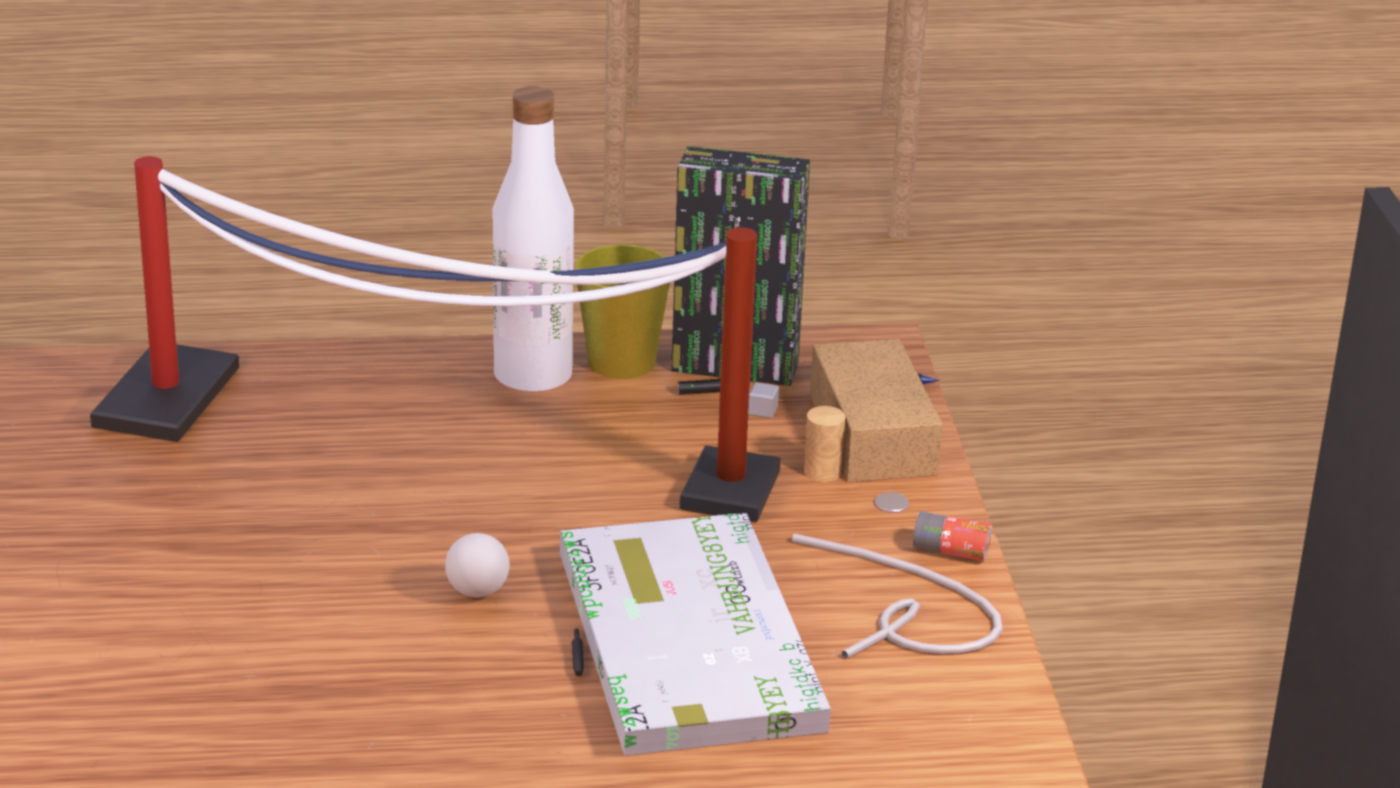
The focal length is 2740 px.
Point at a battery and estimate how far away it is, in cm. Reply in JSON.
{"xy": [952, 536], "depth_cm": 188.3}
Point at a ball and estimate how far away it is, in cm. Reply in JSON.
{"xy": [477, 565], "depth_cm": 181.0}
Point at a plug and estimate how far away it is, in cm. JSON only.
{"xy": [577, 654], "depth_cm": 177.3}
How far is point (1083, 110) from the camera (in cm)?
400.8
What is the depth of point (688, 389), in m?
2.069
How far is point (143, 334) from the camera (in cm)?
335.2
